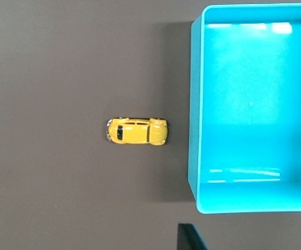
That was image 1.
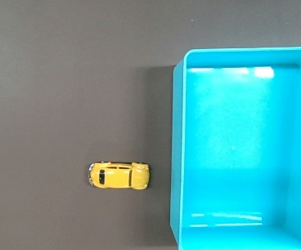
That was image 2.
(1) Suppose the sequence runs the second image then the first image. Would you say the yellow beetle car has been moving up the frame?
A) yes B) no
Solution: A
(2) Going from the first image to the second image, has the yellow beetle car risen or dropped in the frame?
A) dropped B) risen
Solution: A
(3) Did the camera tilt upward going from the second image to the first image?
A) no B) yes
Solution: A
